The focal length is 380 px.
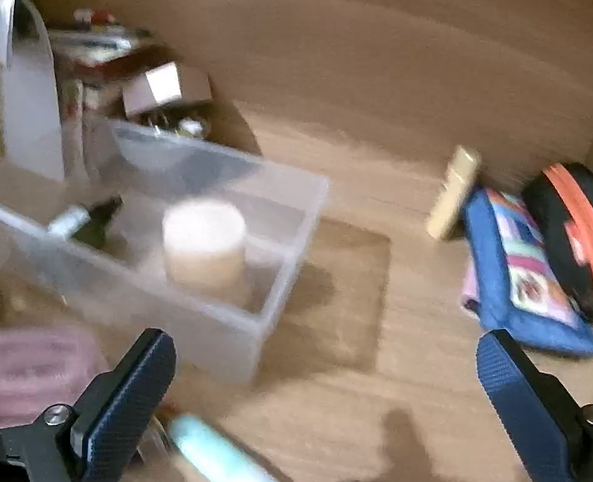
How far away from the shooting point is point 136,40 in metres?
0.332

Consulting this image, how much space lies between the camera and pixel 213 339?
204 mm

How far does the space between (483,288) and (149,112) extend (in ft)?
1.160

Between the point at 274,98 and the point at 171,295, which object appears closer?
the point at 171,295

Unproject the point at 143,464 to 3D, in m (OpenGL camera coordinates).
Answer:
(-0.086, -0.123, -0.175)

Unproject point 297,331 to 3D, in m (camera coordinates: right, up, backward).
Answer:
(0.000, -0.065, -0.272)

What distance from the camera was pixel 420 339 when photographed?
28.1 centimetres

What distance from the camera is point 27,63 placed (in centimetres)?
29.3

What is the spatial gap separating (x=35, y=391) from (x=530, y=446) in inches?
9.98

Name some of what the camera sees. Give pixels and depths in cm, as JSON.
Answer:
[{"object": "pale blue tube", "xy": [230, 464], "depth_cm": 17.5}, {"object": "wooden worktop", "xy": [455, 439], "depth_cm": 21.3}]

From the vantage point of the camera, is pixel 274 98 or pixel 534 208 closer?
pixel 534 208

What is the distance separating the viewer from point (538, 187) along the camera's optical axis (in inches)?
12.23

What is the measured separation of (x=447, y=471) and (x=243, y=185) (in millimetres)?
269

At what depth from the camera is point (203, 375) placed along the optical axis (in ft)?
0.758

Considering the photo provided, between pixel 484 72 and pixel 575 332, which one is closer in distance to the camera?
pixel 575 332

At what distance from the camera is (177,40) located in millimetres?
379

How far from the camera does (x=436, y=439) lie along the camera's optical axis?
0.700 feet

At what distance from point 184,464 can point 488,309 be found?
22.6cm
